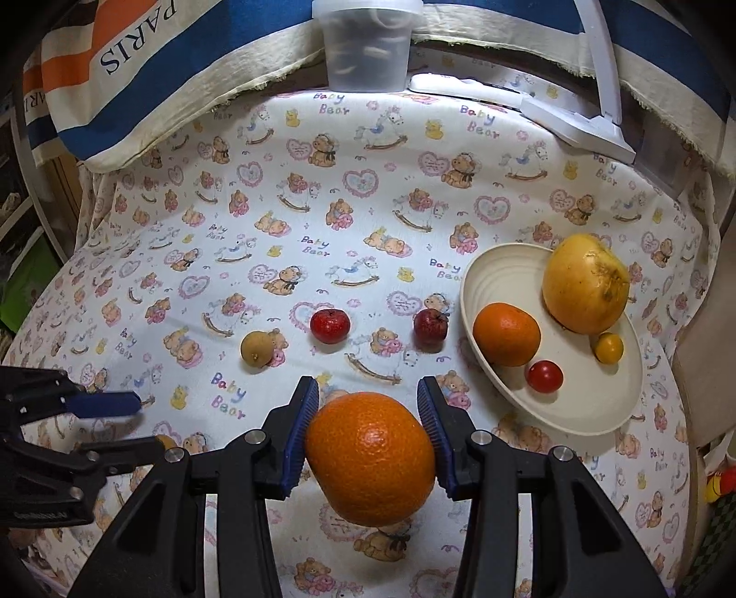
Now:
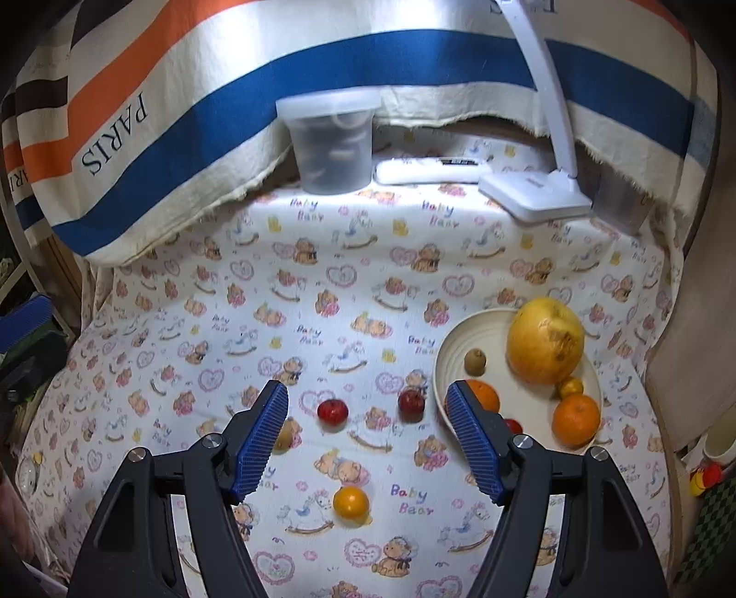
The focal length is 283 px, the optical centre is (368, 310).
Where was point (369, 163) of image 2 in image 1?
[404, 72]
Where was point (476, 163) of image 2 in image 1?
[518, 92]
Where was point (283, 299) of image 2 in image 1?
[290, 208]
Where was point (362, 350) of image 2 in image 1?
[374, 266]
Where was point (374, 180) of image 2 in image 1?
[408, 88]
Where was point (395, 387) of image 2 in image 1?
[411, 309]
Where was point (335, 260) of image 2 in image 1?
[355, 162]
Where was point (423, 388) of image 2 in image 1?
[445, 314]
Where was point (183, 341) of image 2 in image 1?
[173, 249]
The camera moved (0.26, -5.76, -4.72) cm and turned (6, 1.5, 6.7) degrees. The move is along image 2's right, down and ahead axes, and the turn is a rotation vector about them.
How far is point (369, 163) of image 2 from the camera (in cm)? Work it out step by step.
Same point in image 1: (404, 72)
Lens distortion: too large to triangulate
Estimated depth ≈ 26.4 cm
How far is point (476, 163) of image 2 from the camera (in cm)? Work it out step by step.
Same point in image 1: (518, 92)
Lens distortion: too large to triangulate
Estimated depth ≈ 27.4 cm
